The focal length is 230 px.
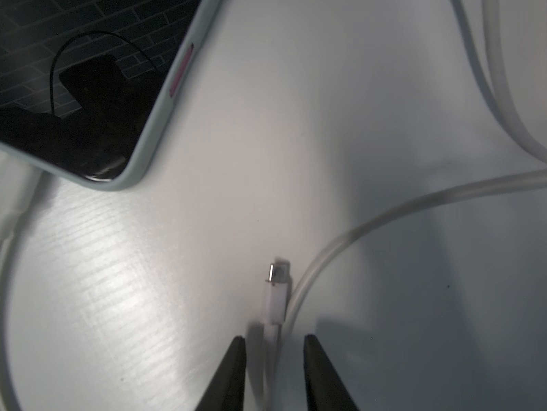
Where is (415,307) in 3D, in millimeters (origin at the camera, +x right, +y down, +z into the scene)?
(71, 47, 115)

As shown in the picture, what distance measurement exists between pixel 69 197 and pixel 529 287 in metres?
0.228

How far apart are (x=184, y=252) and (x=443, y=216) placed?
0.127 meters

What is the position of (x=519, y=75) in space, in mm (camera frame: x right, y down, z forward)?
(132, -65, 129)

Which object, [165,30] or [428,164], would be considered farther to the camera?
[428,164]

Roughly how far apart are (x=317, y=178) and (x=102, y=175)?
8.9 centimetres

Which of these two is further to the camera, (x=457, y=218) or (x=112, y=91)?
(x=457, y=218)

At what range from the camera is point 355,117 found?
4.45 inches

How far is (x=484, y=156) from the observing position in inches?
4.88

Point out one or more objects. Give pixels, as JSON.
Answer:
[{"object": "cable", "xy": [270, 341]}]

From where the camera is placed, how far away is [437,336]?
0.117 m

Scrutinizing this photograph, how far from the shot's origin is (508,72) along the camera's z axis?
128 mm

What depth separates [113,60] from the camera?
0.089m

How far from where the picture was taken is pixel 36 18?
0.273ft

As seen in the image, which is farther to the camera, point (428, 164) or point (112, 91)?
point (428, 164)

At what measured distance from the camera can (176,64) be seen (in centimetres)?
9.4

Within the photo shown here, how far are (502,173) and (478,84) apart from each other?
1.80 inches

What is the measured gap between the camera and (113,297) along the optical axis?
3.65 inches
